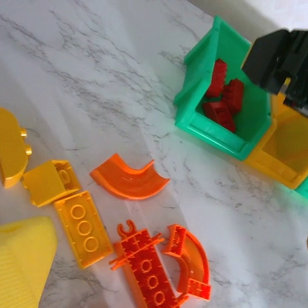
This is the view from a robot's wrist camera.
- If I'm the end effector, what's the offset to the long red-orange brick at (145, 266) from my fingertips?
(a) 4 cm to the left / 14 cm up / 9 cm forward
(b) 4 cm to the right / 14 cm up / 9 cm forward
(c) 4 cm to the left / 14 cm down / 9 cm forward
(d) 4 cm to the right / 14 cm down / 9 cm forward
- (c) 4 cm to the left / 14 cm down / 9 cm forward
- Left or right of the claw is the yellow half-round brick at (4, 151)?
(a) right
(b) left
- (b) left
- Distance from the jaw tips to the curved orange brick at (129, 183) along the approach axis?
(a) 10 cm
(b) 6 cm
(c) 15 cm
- (c) 15 cm
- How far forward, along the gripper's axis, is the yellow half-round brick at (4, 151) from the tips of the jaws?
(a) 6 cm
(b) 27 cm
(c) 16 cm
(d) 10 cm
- (d) 10 cm
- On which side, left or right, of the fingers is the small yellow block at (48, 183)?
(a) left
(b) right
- (a) left
